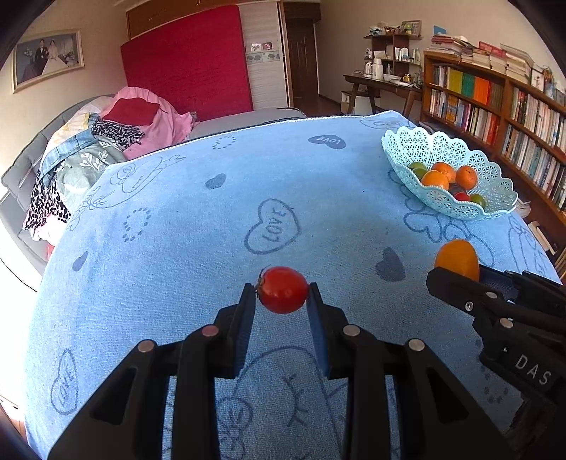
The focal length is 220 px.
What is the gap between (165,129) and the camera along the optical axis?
1349 millimetres

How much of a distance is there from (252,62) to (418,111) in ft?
7.837

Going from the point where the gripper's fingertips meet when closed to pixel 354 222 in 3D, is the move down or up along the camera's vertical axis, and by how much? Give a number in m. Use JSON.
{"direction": "up", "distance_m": 0.047}

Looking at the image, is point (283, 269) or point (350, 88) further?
point (350, 88)

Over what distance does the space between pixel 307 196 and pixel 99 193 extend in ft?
1.339

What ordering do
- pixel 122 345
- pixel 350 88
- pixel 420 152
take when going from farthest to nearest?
pixel 350 88, pixel 420 152, pixel 122 345

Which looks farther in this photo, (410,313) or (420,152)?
(420,152)

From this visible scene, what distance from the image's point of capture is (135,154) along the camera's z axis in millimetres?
911

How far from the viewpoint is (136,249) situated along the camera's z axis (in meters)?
0.217

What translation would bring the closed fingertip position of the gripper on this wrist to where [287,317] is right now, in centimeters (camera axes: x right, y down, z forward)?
(0.5, 3.0, 3.1)

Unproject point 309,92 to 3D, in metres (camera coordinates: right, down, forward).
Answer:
(0.701, -3.430, 4.429)

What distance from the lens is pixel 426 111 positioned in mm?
1293

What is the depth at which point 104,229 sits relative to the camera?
0.245 meters

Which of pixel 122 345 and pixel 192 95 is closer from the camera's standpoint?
pixel 122 345

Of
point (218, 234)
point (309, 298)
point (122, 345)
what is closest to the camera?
point (309, 298)

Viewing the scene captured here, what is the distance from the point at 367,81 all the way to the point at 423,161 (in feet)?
6.877

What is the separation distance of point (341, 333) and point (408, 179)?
0.651 ft

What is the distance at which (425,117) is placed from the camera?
4.363 ft

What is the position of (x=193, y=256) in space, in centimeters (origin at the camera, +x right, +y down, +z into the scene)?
(-8.8, 2.3, 20.8)

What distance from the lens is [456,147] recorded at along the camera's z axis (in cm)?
26.0

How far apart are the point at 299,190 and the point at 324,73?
5.012 m

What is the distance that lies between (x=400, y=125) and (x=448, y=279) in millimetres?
470

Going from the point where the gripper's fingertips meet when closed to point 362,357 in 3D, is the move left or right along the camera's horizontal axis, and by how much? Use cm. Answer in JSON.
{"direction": "right", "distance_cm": 2.9}

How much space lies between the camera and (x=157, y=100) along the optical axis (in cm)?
146.9

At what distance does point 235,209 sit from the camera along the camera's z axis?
254 millimetres

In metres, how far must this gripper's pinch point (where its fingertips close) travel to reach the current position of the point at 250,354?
0.060

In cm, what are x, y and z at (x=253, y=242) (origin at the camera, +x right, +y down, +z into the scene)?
(-2.7, 0.8, 21.9)
